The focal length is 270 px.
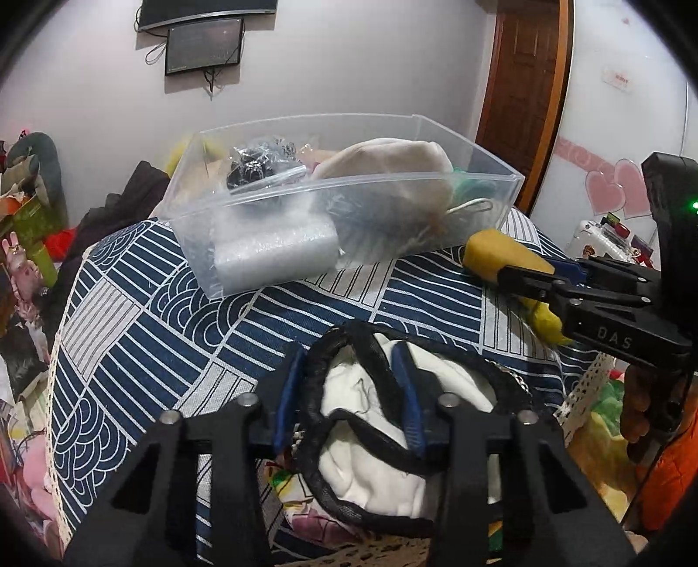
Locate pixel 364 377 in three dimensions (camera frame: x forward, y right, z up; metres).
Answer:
(0.103, 0.006, -0.039)

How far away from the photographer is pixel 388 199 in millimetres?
152

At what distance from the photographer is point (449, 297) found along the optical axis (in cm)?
18.0

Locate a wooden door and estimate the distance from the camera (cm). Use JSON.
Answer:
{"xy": [524, 87], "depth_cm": 126.9}

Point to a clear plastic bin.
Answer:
(345, 192)

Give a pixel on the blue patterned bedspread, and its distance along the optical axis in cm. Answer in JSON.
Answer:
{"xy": [131, 314], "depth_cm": 14.3}

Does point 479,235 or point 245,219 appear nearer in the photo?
point 245,219

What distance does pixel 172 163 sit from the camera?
3.728 feet

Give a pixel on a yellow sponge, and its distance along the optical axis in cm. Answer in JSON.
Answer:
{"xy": [493, 257], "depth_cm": 16.8}

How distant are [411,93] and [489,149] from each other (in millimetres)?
813

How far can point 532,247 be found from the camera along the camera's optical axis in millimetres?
230

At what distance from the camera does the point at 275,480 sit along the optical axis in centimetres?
8.2

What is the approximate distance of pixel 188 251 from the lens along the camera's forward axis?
0.13 meters

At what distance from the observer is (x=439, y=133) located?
0.25m

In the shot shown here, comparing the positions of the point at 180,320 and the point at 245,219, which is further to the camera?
the point at 180,320

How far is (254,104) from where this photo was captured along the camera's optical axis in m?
1.16

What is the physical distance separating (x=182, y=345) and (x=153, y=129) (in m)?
1.50

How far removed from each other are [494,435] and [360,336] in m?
0.07

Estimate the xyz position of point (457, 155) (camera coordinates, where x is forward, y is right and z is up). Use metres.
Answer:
(0.233, 0.109, 0.127)

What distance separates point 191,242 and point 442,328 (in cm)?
15.5

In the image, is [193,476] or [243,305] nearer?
[193,476]
